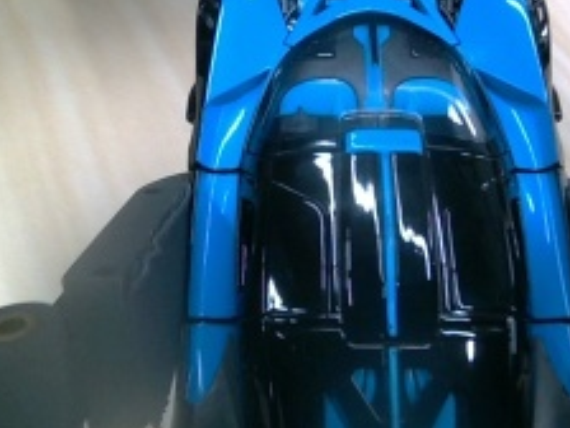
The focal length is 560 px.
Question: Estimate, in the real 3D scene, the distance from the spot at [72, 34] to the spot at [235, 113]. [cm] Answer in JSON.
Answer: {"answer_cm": 15.9}

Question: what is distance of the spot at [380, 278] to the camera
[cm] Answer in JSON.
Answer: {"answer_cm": 7.6}

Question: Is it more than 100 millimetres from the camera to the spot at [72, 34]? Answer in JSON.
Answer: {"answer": true}

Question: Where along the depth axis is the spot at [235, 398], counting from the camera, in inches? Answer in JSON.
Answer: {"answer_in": 3.0}

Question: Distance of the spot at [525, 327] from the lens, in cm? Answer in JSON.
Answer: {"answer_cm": 7.7}

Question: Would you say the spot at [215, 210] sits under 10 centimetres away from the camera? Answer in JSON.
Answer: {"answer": true}

